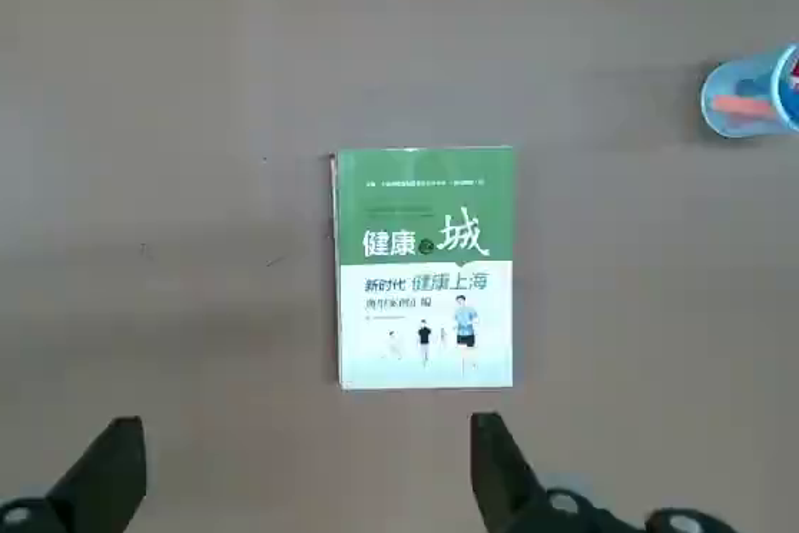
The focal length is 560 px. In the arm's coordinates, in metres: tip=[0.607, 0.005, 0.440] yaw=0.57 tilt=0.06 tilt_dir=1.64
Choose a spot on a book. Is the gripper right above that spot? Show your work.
Book: pixel (421, 214)
Where the gripper would land: (324, 249)
Offset right in the picture ≈ 0.096 m
Offset up in the picture ≈ 0.039 m
Picture right, in the arm's axes = (cos(yaw), sin(yaw)) = (cos(0.57), sin(0.57)) = (0.842, 0.540)
Picture up, in the arm's axes = (-sin(yaw), cos(yaw)) = (-0.540, 0.842)
Move = offset right · picture right + offset up · picture up = 0.096 · (0.842, 0.540) + 0.039 · (-0.540, 0.842) = (0.060, 0.085) m
Target = tip + move = (0.607, 0.005) + (0.060, 0.085) = (0.667, 0.090) m
Length of the move = √(0.060² + 0.085²) = 0.104 m
Lined up (within 0.02 m)? 0.104 ≥ 0.02, so no
